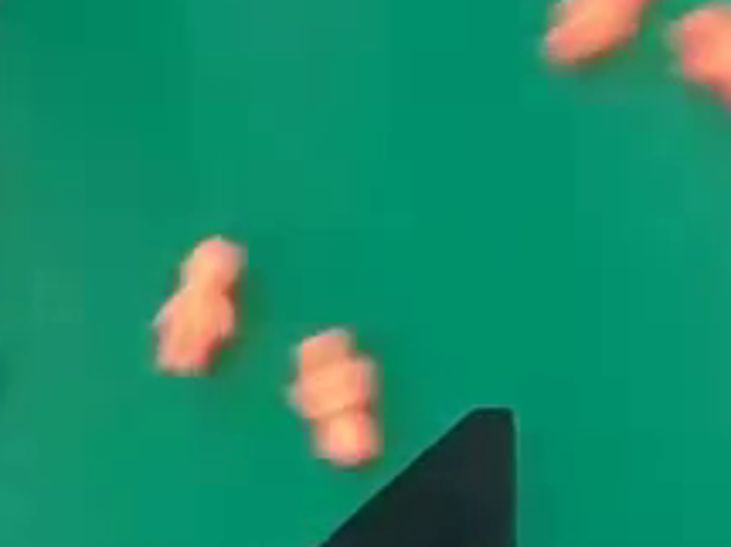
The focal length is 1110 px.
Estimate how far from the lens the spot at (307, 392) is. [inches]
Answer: 12 inches.
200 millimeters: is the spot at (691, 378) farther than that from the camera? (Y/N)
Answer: Y.
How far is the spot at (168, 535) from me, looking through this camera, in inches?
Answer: 12 inches.
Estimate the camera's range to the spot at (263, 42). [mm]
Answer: 354 millimeters.
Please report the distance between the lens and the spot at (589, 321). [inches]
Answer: 11 inches.
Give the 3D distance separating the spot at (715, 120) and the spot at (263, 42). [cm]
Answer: 14 centimeters.
